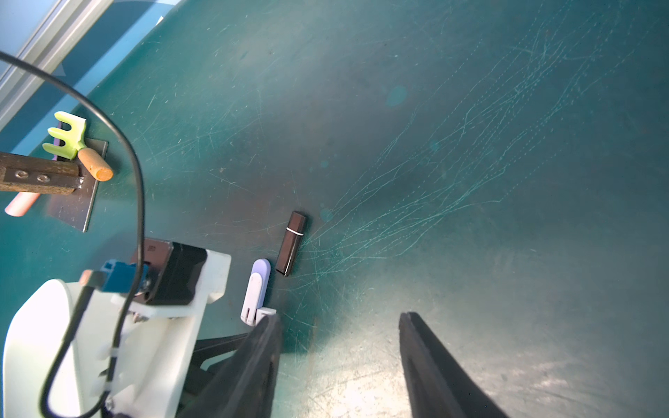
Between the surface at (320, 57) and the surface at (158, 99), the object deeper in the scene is the surface at (158, 99).
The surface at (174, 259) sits 13.4 cm from the camera.
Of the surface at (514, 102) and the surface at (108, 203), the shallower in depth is the surface at (514, 102).
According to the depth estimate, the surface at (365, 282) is 20.0 cm from the camera.
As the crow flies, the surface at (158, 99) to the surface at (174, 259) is 33.5 cm.
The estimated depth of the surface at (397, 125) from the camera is 20.8 cm.
